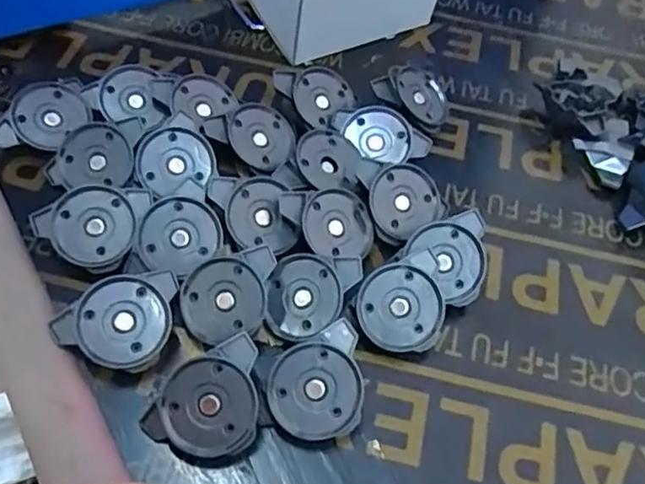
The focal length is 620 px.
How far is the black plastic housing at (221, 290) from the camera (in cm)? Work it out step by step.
Opposite edges: (216, 257), (216, 346)
Real size ≈ 4.4 cm
Size in the image = 346 - 257 = 89 px
Depth = focal length · real size / size in the image = 620 · 4.4 / 89 = 30.7 cm
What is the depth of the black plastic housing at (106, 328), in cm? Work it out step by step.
Opposite edges: (51, 323), (173, 323)
Real size ≈ 5.8 cm
Size in the image = 173 - 51 = 122 px
Depth = focal length · real size / size in the image = 620 · 5.8 / 122 = 29.5 cm
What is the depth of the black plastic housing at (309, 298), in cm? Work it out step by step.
Opposite edges: (301, 253), (301, 341)
Real size ≈ 4.4 cm
Size in the image = 341 - 253 = 88 px
Depth = focal length · real size / size in the image = 620 · 4.4 / 88 = 31.0 cm
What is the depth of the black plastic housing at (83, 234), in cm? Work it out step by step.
Opposite edges: (29, 216), (143, 216)
Real size ≈ 6.0 cm
Size in the image = 143 - 29 = 114 px
Depth = focal length · real size / size in the image = 620 · 6.0 / 114 = 32.6 cm
